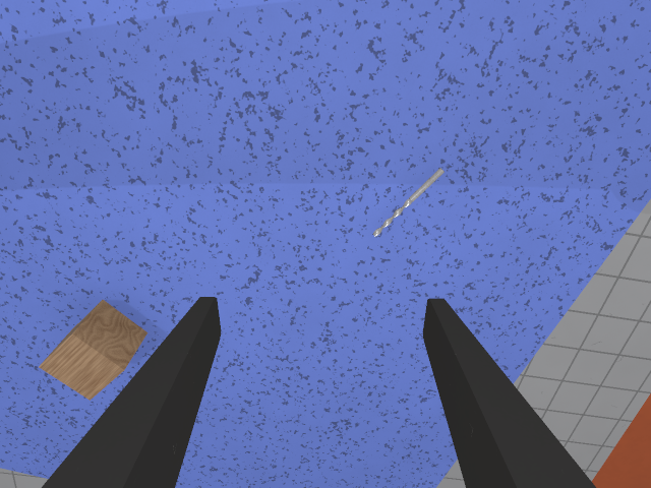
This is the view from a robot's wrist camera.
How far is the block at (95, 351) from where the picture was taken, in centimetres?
26.4
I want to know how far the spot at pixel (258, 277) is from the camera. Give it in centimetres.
28.6
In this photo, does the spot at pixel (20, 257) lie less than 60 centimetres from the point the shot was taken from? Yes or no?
yes
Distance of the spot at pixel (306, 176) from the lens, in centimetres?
25.5
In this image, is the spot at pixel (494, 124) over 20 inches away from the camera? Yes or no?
no
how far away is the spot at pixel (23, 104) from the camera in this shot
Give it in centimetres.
23.8
